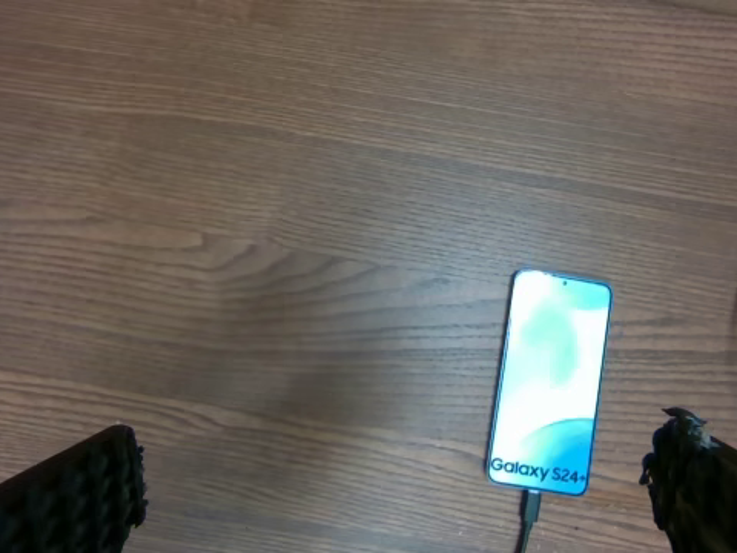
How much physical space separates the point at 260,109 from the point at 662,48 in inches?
12.90

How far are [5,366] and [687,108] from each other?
1.831 ft

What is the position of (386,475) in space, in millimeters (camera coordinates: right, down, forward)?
(13, 145, 363)

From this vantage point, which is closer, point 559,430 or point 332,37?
point 559,430

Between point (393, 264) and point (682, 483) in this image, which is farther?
point (393, 264)

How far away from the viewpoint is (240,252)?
1.235 feet

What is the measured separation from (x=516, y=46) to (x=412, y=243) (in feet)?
0.593

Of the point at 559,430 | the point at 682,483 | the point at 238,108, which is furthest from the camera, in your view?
the point at 238,108

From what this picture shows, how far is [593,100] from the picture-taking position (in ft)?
1.284

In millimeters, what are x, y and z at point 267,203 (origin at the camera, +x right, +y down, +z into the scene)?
(-76, -55, 380)

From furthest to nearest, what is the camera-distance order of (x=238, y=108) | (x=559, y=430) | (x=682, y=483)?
1. (x=238, y=108)
2. (x=559, y=430)
3. (x=682, y=483)

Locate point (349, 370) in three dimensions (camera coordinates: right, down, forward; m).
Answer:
(-0.014, 0.070, 0.370)

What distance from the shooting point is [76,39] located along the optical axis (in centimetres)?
39.0

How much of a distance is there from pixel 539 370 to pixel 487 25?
27.4 cm

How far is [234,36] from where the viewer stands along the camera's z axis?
0.392 m

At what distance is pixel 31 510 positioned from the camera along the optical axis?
0.225 ft

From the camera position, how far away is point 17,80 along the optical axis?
1.267 ft

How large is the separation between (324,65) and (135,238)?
196 mm

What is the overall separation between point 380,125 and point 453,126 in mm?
58

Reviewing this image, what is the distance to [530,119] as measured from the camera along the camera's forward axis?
38.9cm

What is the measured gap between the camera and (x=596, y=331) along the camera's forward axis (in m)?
0.366

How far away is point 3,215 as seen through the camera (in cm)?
37.7
